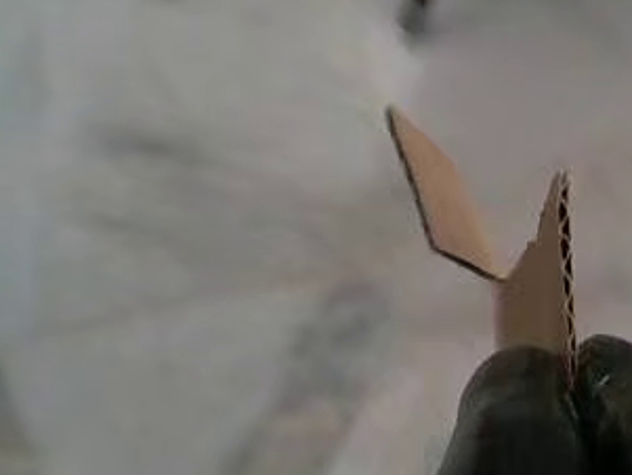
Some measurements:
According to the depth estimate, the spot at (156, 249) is 32.4 inches from the camera.
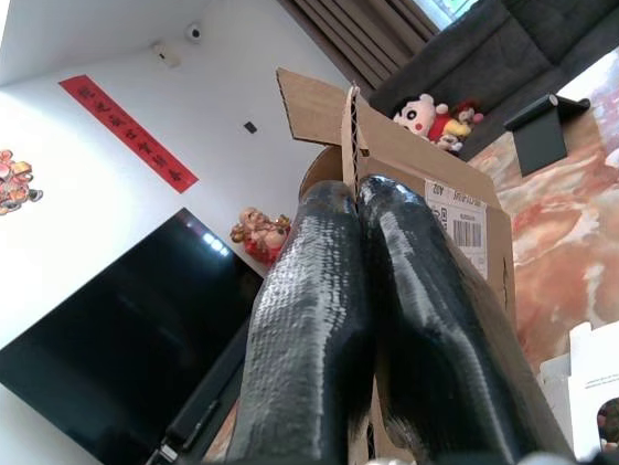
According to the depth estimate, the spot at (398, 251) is 2.5 inches from the camera.
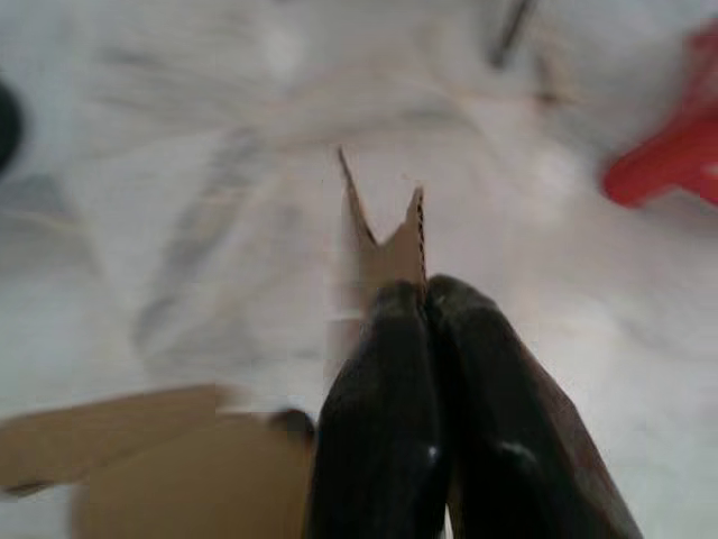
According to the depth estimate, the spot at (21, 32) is 31.8 inches from the camera.
